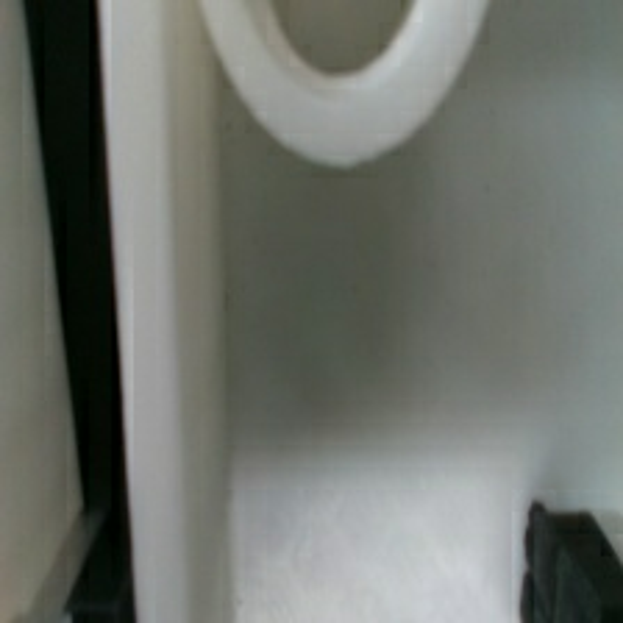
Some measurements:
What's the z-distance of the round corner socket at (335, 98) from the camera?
73 mm
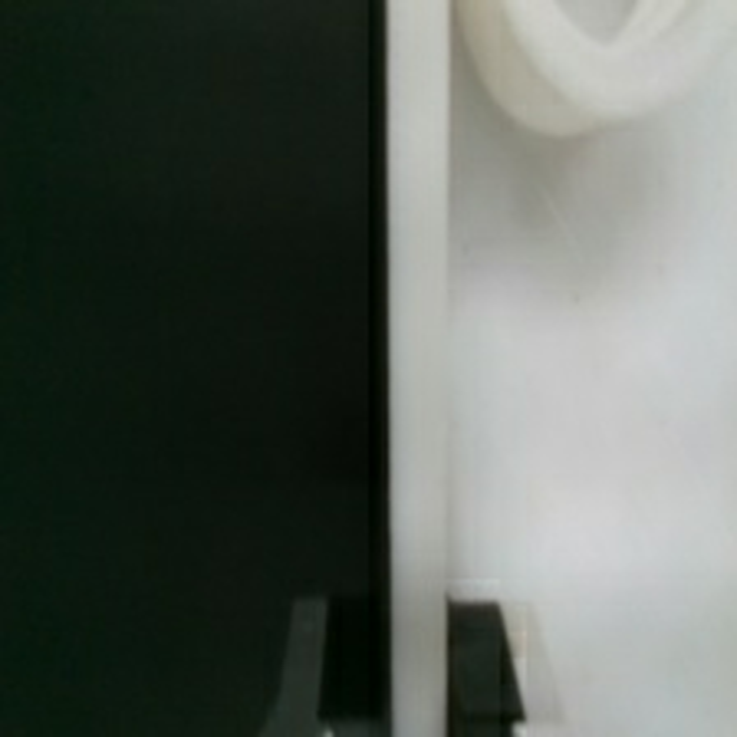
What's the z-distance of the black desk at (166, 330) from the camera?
103 mm
